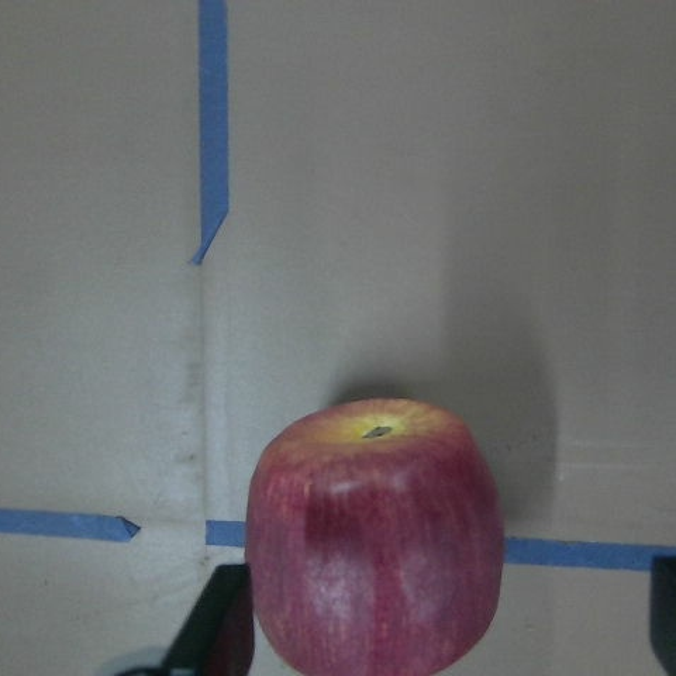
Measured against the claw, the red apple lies left.
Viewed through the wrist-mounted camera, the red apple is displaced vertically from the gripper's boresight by twelve millimetres up.
